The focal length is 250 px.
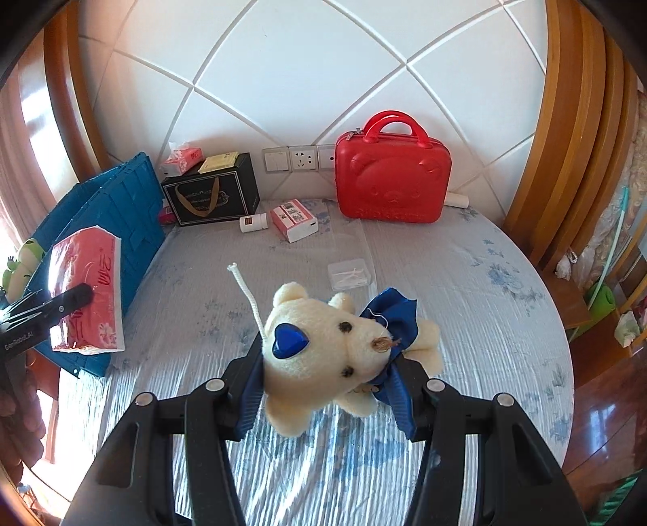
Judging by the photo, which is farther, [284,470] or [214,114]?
[214,114]

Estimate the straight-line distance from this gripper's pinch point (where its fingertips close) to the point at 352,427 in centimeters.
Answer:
31.3

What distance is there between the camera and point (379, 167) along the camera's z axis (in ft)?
1.762

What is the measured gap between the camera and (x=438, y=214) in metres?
0.621

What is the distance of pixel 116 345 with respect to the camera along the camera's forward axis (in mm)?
167

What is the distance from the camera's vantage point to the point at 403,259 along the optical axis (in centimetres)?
58.6

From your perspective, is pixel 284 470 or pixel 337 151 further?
pixel 337 151

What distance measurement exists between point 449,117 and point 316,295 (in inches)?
24.66

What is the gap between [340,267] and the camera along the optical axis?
22.12 inches

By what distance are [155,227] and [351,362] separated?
0.746 metres

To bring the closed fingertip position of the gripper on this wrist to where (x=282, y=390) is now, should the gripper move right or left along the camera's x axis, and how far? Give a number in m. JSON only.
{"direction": "left", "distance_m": 0.017}

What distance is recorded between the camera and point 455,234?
25.20 inches

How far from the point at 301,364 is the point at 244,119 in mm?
738

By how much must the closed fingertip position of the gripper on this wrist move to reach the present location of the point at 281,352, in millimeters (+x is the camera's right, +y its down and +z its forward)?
(-17, -7, -39)

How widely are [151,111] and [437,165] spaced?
87.8 cm

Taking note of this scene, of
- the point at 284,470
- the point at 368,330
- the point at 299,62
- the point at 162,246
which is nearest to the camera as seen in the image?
the point at 368,330

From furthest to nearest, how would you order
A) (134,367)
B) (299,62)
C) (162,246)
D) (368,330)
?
1. (162,246)
2. (299,62)
3. (134,367)
4. (368,330)

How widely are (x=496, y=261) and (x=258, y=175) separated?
0.762m

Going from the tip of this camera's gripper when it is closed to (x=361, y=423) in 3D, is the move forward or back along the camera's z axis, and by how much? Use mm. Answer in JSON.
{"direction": "forward", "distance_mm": 224}

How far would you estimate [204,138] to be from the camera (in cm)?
63.7

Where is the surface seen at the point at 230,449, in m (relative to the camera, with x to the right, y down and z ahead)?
(-0.158, 0.300, 0.326)

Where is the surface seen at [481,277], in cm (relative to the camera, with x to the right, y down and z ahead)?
(39.7, 0.9, 53.3)

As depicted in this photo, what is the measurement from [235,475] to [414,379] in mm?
408

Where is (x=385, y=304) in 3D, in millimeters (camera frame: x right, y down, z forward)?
(32, 16, 124)

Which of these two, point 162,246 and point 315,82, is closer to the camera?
point 315,82

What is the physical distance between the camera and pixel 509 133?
1.729ft

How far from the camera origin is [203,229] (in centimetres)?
72.4
